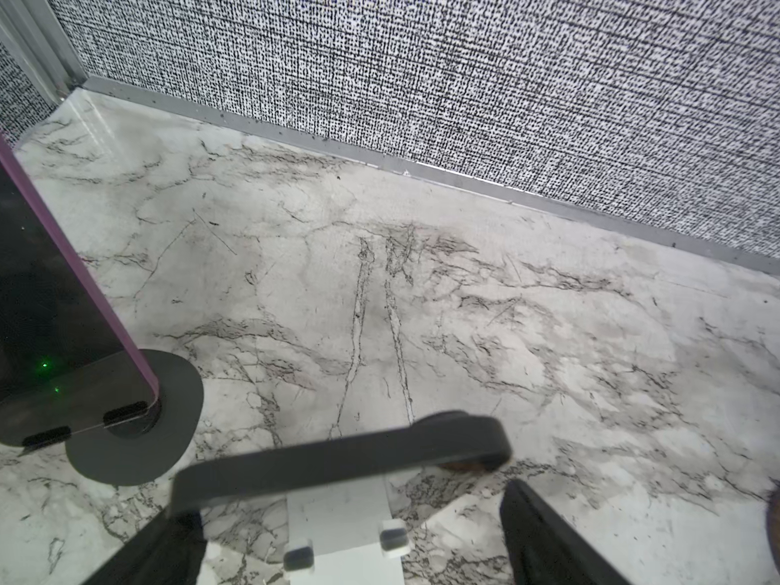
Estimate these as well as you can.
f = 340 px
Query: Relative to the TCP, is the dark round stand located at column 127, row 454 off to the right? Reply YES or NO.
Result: NO
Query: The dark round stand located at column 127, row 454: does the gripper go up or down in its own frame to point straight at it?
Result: down
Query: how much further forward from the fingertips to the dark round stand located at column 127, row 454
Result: approx. 94 millimeters
